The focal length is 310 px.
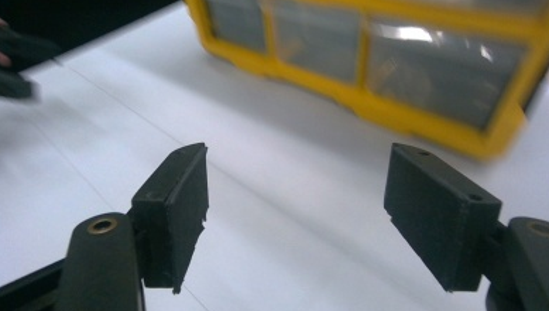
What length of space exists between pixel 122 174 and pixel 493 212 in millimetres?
313

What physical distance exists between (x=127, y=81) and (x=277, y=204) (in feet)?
1.01

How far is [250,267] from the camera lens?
0.752ft

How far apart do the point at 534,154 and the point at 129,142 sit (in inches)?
15.61

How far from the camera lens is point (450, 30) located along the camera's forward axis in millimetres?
227

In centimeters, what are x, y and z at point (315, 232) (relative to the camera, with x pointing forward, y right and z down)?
(24.3, 3.2, 6.0)

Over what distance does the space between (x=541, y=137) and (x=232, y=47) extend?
0.36 metres

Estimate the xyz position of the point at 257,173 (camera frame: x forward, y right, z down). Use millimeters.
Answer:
(290, -16, 16)

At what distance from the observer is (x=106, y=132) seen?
0.36 m

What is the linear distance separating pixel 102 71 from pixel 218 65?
0.18 meters

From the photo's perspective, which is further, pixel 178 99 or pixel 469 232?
pixel 178 99

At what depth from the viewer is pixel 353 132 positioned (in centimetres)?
31.4

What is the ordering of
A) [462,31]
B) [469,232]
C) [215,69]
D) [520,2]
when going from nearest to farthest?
[469,232]
[520,2]
[462,31]
[215,69]

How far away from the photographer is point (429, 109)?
28.0 cm

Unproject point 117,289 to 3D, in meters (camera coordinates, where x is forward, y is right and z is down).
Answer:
(0.050, -0.026, 0.022)

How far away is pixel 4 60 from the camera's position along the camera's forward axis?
32.3 cm

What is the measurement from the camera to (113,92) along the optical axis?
0.42m

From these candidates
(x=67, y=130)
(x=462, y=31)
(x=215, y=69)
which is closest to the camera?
(x=462, y=31)

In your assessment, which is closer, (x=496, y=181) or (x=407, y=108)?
(x=496, y=181)

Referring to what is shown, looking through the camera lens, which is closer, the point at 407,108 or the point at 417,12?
the point at 417,12

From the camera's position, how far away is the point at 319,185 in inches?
10.76

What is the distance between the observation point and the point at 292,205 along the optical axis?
0.26 meters

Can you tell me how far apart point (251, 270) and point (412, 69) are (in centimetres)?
21.5
